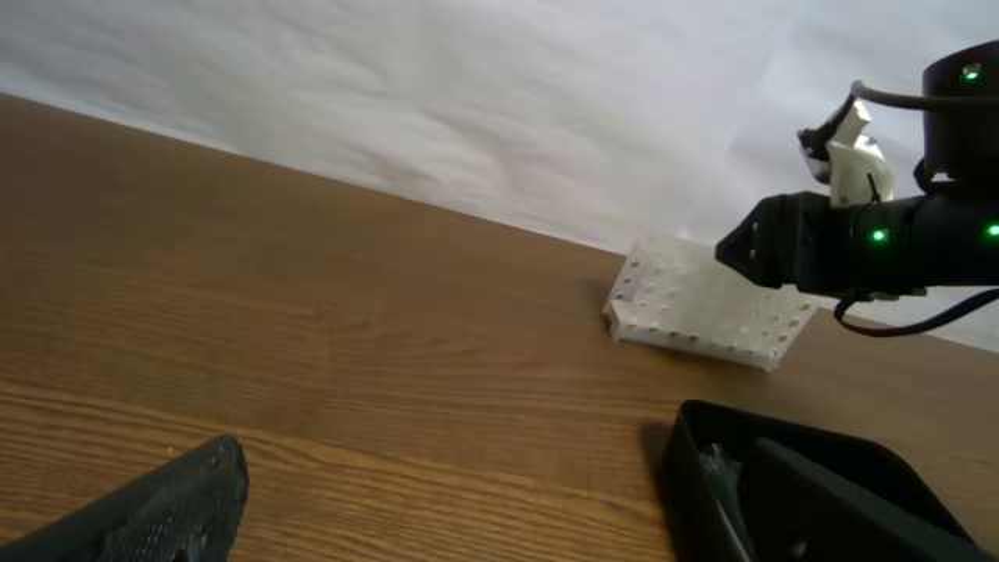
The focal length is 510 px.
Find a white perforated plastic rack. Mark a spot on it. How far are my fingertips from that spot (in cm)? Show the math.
Where the fingertips would meet: pixel (489, 469), depth ≈ 9.6 cm
White perforated plastic rack: pixel (684, 305), depth ≈ 47.0 cm
Ahead = object depth − fingertip depth = 47.0 − 9.6 = 37.4 cm
Right of the fingertips ≈ 18.2 cm
Down from the fingertips ≈ -1.4 cm
Total distance = √(ahead² + right² + down²) = √(37.4² + 18.2² + (-1.4)²) = 41.6 cm
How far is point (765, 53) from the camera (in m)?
0.543
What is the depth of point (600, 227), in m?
0.648
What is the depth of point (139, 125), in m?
0.587
